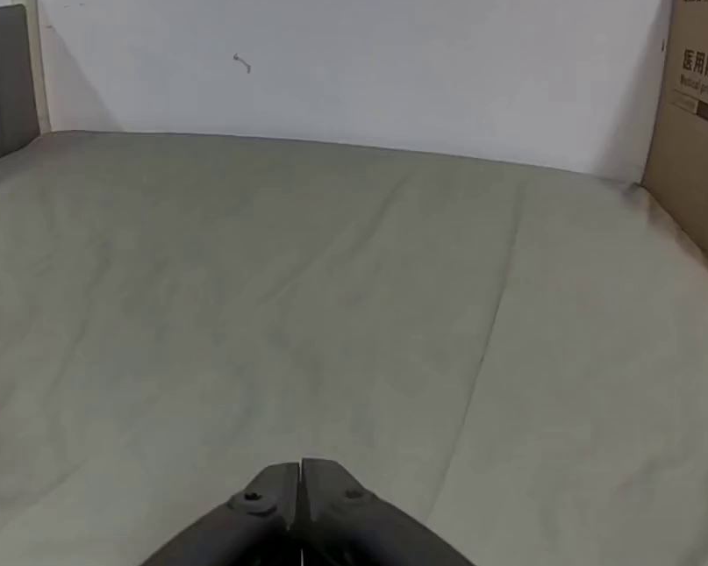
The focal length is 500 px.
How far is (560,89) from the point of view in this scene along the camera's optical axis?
3.098ft

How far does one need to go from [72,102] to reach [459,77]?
0.99 metres

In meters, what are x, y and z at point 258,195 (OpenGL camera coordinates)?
(-0.150, 0.138, -0.768)

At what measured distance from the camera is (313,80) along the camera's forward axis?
3.362ft

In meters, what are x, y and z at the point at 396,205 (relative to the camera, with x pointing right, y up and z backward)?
(0.066, 0.118, -0.761)

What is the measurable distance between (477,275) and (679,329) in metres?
0.26

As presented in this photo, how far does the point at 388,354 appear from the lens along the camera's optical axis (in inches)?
17.65

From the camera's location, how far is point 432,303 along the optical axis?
20.76 inches

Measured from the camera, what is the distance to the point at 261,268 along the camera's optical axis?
1.860 ft

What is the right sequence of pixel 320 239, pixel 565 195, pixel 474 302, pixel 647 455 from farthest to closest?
pixel 565 195 > pixel 320 239 > pixel 474 302 > pixel 647 455

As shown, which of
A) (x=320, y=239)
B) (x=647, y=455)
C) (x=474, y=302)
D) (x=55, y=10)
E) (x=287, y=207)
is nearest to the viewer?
(x=647, y=455)

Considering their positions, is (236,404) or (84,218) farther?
(84,218)

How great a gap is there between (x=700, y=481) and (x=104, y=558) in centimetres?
43.5

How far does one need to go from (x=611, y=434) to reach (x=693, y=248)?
0.53 meters

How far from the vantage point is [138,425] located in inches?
13.77

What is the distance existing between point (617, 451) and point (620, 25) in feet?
2.92

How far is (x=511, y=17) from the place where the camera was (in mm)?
888

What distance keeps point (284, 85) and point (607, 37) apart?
709 mm

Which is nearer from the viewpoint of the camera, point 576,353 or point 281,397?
point 281,397

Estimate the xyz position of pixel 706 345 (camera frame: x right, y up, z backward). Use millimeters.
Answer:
(405, -76, -482)

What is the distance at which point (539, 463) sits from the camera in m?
0.35

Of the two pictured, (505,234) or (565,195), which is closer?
(505,234)

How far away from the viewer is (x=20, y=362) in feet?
1.27
